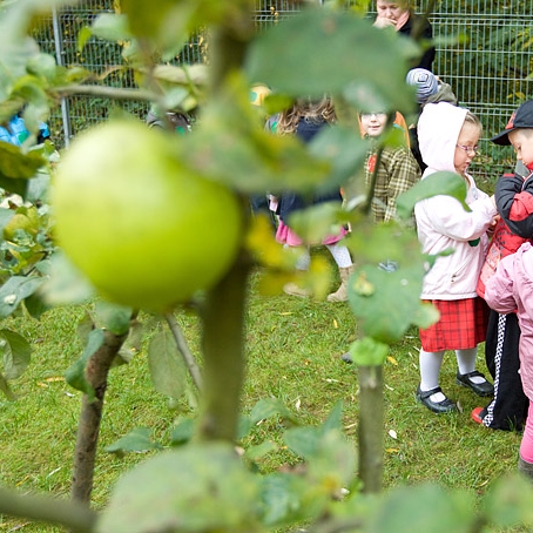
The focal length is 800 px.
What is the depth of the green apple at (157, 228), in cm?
38.1
